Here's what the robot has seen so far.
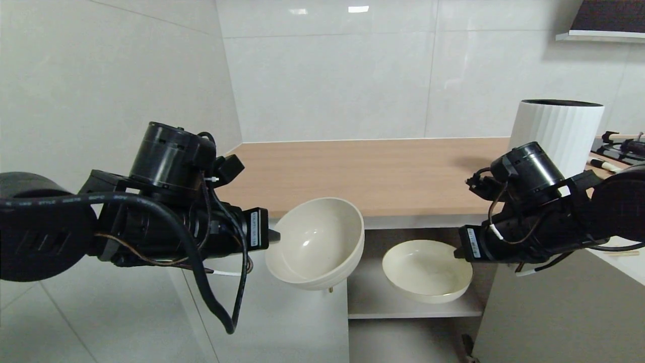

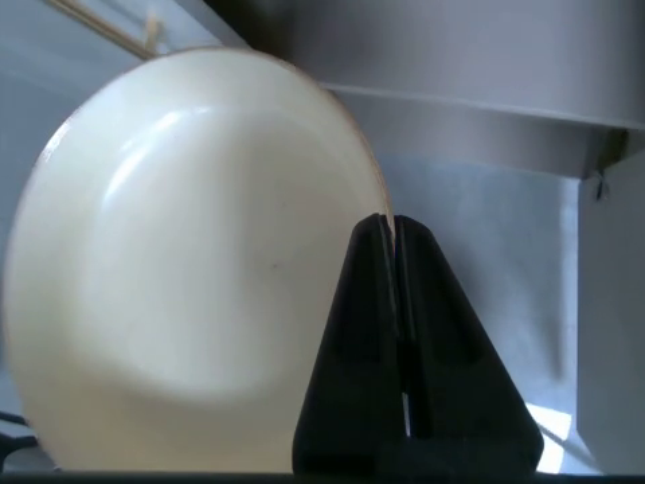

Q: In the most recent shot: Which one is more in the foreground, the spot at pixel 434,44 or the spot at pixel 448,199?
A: the spot at pixel 434,44
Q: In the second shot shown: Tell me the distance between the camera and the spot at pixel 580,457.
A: 75.5 centimetres
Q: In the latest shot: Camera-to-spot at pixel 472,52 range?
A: 46.0 centimetres
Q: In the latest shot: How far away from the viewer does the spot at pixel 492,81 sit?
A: 45.7 centimetres
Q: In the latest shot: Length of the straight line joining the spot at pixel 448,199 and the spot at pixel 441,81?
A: 42.2 centimetres
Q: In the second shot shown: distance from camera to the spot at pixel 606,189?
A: 56.5 centimetres
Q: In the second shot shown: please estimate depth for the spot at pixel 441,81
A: 47.5 centimetres
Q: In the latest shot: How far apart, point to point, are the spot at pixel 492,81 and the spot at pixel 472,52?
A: 3.8 centimetres
